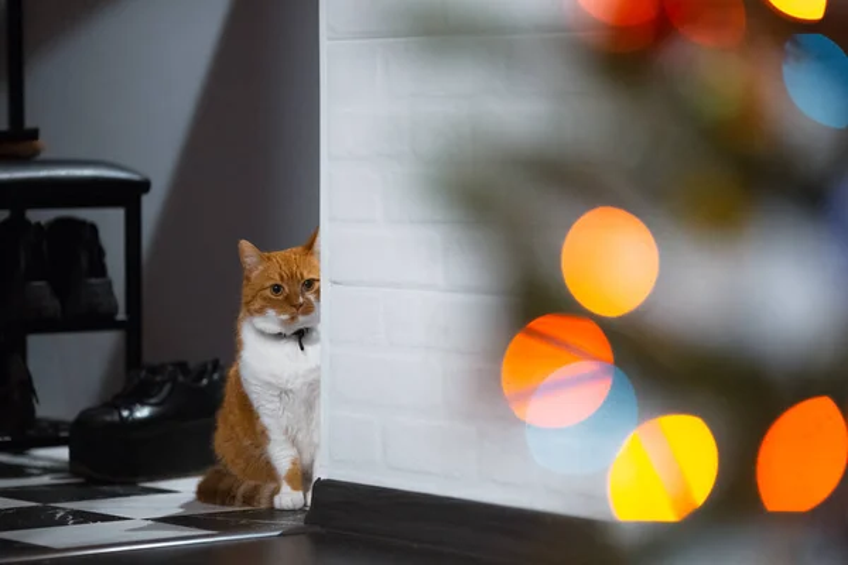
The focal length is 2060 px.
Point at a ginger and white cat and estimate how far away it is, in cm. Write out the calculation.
Pixel: (270, 386)
Endpoints: (256, 504), (287, 250)
Span in pixels = √((287 − 256)² + (504 − 250)²) = 256 px
True span ≈ 36.0 cm
Distance = focal length × true span / span in pixels = 2060 × 36.0 / 256 = 289.7 cm
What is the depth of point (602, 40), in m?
1.421
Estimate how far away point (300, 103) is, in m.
3.574
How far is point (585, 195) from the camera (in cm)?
142.0
